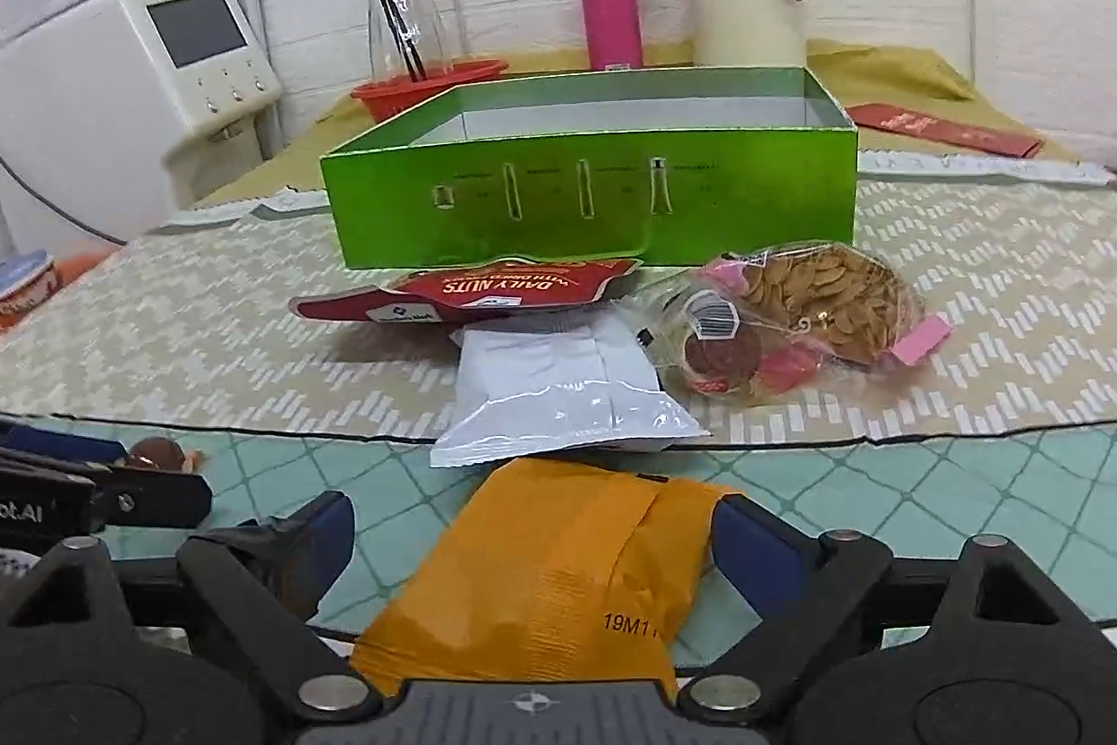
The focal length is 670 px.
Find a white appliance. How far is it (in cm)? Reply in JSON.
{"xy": [121, 106], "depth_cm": 66.9}
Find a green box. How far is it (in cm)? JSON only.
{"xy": [668, 166], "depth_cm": 29.8}
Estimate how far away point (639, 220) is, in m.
0.316
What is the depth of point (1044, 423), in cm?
18.1
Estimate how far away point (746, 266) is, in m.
0.223
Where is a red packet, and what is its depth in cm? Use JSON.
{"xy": [514, 284], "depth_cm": 26.8}
